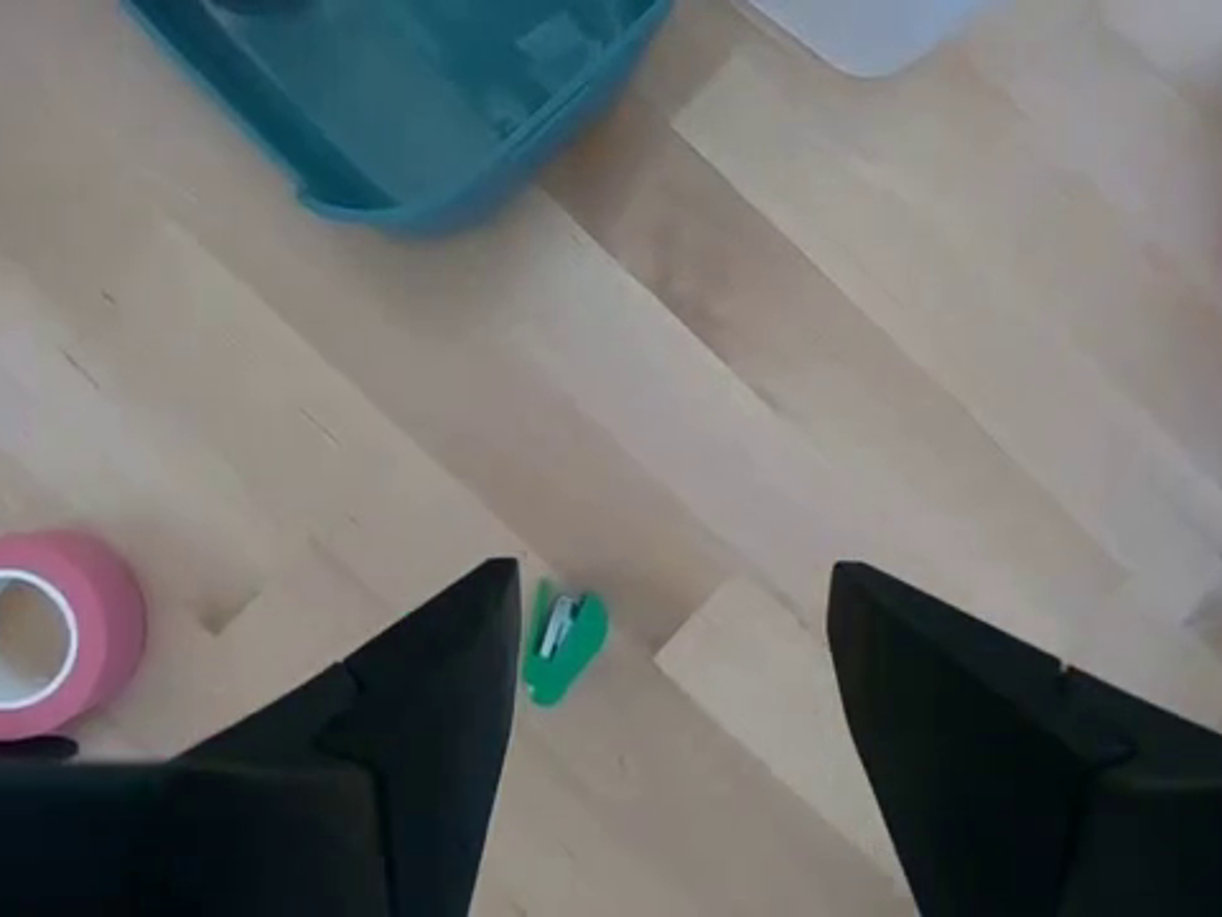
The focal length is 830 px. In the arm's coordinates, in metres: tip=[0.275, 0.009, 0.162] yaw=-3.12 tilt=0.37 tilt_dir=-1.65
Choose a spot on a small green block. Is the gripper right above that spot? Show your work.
Small green block: pixel (561, 645)
Where the gripper would land: (614, 512)
Offset right in the picture ≈ -0.018 m
Offset up in the picture ≈ -0.043 m
Picture right, in the arm's axes = (cos(yaw), sin(yaw)) = (cos(-3.12), sin(-3.12)) = (-1.000, -0.022)
Picture up, in the arm's axes = (-sin(yaw), cos(yaw)) = (0.022, -1.000)
Move = offset right · picture right + offset up · picture up = -0.018 · (-1.000, -0.022) + (-0.043) · (0.022, -1.000) = (0.017, 0.043) m
Target = tip + move = (0.275, 0.009) + (0.017, 0.043) = (0.292, 0.052) m
Distance to move = √(0.017² + 0.043²) = 0.046 m
Lined up (within 0.02 m)? 0.046 ≥ 0.02, so no
